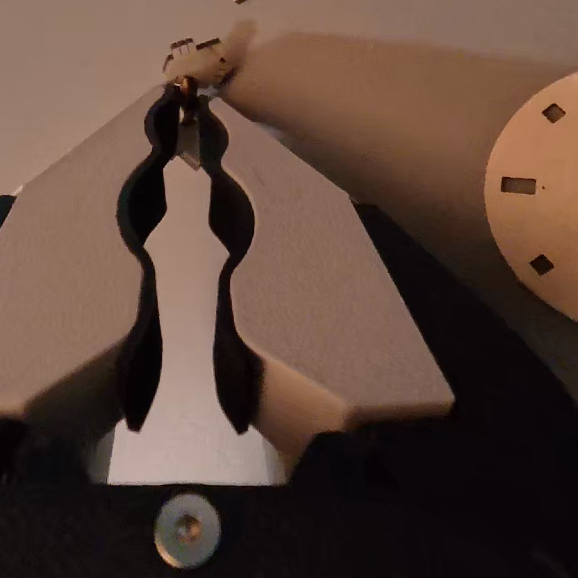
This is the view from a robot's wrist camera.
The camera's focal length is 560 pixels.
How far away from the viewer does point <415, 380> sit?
~7.6 cm
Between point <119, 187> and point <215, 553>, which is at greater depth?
Point <119, 187>
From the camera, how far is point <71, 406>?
~6.8 cm
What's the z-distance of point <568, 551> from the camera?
~6.5 cm
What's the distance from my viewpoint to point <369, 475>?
~6.9 cm
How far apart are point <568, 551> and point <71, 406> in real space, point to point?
~5.2 cm
